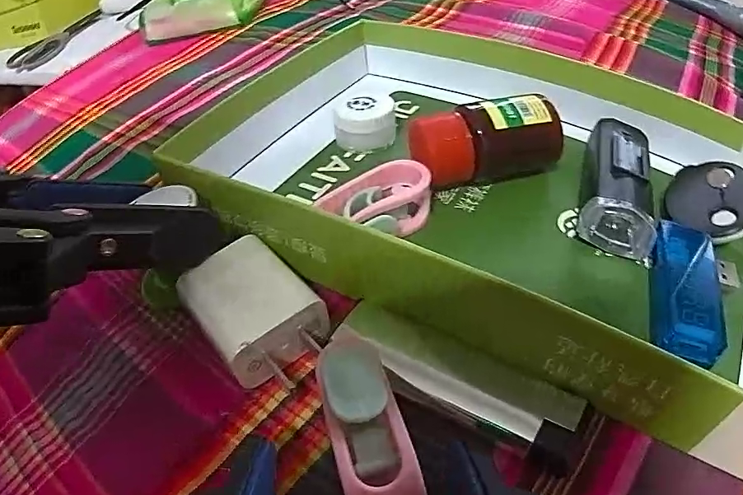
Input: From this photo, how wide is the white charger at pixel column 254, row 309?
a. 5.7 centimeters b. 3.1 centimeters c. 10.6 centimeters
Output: b. 3.1 centimeters
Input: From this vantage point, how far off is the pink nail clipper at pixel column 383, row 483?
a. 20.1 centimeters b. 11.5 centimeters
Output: b. 11.5 centimeters
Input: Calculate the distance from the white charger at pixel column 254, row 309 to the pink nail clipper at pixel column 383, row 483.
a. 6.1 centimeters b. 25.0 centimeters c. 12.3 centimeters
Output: a. 6.1 centimeters
